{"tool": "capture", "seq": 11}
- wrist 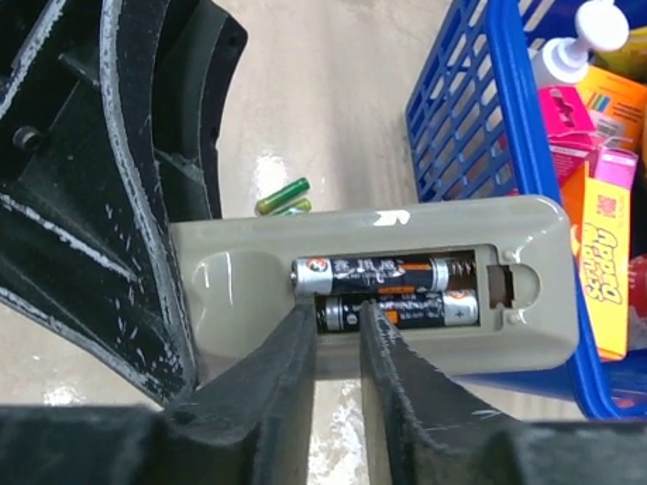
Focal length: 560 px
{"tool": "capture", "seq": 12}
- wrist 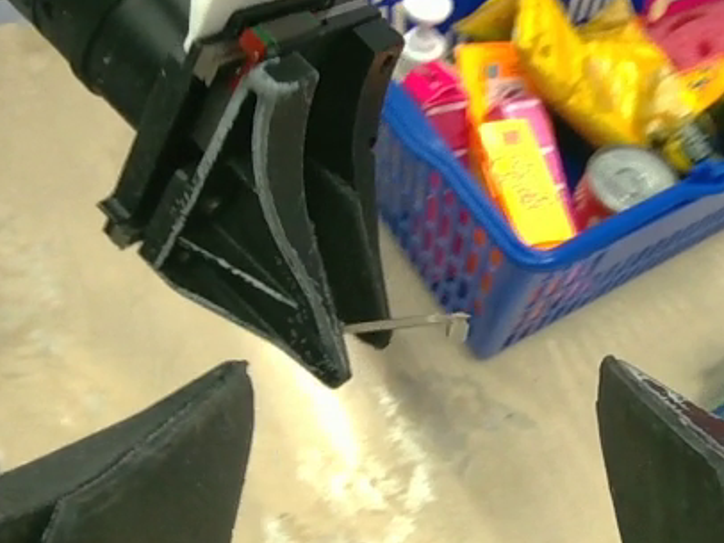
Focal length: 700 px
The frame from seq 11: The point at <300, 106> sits 45.3 centimeters from the camera.
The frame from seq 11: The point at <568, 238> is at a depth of 14.9 centimeters.
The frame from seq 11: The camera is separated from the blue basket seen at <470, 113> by 33.7 centimeters.
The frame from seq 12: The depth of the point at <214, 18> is 19.4 centimeters.
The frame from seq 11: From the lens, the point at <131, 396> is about 36.8 centimeters away.
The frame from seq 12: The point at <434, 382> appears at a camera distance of 52.2 centimeters.
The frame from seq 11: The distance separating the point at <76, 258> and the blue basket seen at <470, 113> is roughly 25.7 centimeters.
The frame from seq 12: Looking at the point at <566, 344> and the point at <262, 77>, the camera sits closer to the point at <262, 77>.
